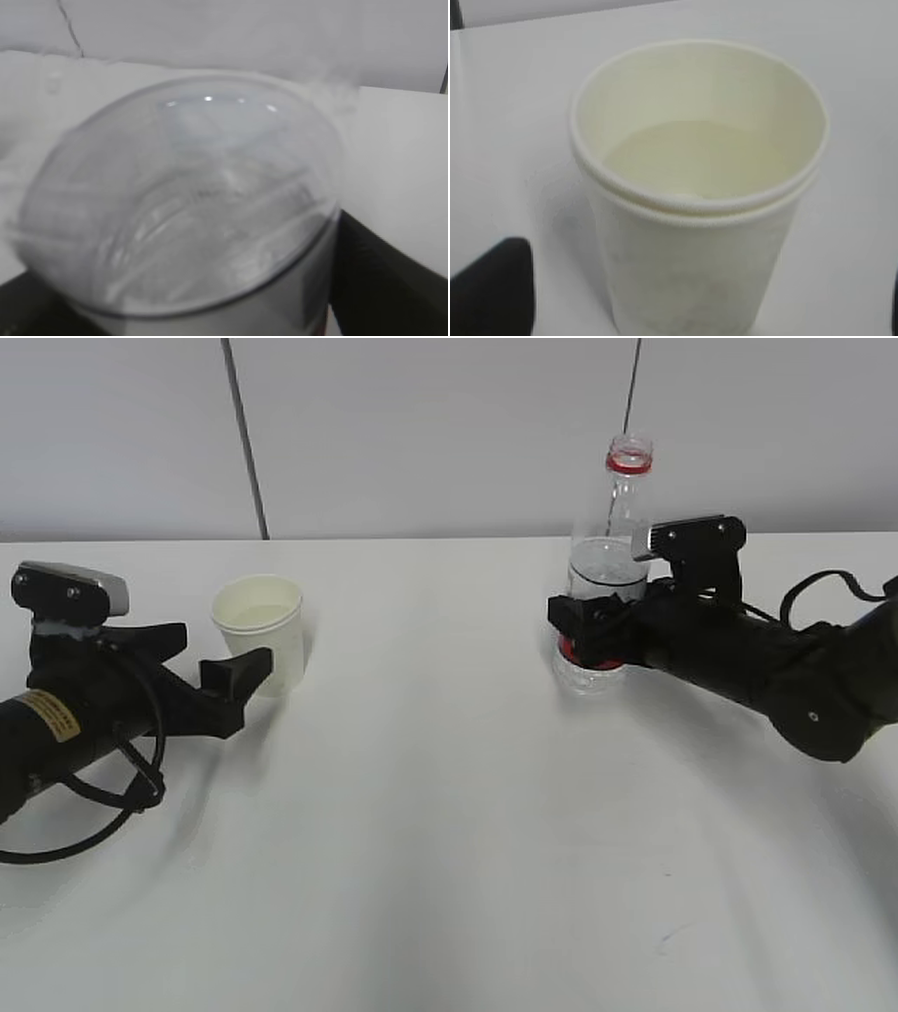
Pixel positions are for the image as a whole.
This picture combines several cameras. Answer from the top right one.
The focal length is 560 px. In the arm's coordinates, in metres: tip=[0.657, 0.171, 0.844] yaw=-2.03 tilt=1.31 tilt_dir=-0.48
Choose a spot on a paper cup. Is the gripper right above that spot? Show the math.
Paper cup: pixel (700, 209)
Spot straight below the gripper: (720, 268)
Offset right in the picture ≈ -0.006 m
Offset up in the picture ≈ 0.005 m
Picture right, in the arm's axes = (cos(yaw), sin(yaw)) = (cos(-2.03), sin(-2.03)) = (-0.443, -0.896)
Picture up, in the arm's axes = (-sin(yaw), cos(yaw)) = (0.896, -0.443)
Move = offset right × picture right + offset up × picture up = -0.006 × (-0.443, -0.896) + 0.005 × (0.896, -0.443) = (0.007, 0.003) m
Target = tip + move = (0.657, 0.171) + (0.007, 0.003) = (0.664, 0.174) m
Distance to move = √(0.007² + 0.003²) = 0.008 m
Lined up (within 0.02 m)? 0.008 < 0.02, so yes
